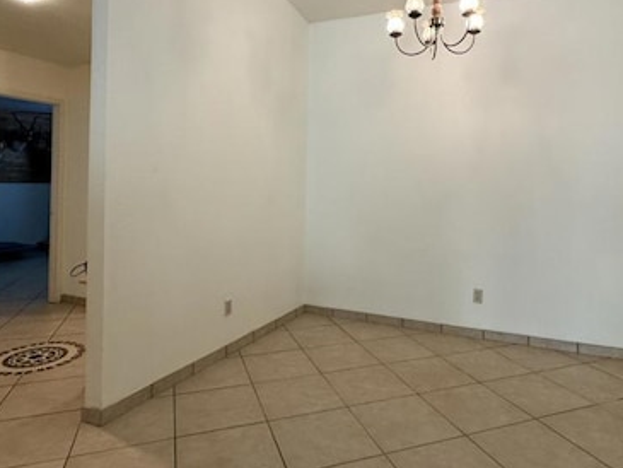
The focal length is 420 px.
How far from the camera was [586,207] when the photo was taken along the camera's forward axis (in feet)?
10.5

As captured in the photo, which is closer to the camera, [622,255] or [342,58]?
[622,255]

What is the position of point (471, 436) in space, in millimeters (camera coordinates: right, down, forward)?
(829, 1004, 2243)

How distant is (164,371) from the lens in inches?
108

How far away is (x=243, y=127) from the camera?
10.7ft

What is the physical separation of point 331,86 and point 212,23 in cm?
154

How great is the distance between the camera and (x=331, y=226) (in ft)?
13.8

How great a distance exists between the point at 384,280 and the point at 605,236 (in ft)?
6.07

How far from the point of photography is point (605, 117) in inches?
120

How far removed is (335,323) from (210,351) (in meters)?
1.35

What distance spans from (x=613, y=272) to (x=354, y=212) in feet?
7.16

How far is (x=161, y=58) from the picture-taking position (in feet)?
7.95

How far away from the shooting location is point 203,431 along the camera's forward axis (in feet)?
7.61

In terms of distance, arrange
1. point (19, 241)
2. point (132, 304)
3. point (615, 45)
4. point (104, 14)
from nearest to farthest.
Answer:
point (104, 14)
point (132, 304)
point (615, 45)
point (19, 241)

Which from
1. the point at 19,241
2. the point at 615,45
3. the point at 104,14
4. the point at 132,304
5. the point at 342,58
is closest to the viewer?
the point at 104,14

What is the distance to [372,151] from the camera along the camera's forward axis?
394cm

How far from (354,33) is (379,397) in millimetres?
3209

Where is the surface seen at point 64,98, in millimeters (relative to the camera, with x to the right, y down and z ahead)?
(-2599, -1473, 4466)

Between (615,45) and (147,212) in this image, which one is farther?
(615,45)

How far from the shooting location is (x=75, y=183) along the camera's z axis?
4.50m

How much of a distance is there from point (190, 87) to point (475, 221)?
2.54m

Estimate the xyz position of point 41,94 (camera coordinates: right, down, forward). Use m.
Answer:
(-2.71, -1.45, 4.29)

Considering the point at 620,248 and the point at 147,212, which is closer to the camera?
the point at 147,212
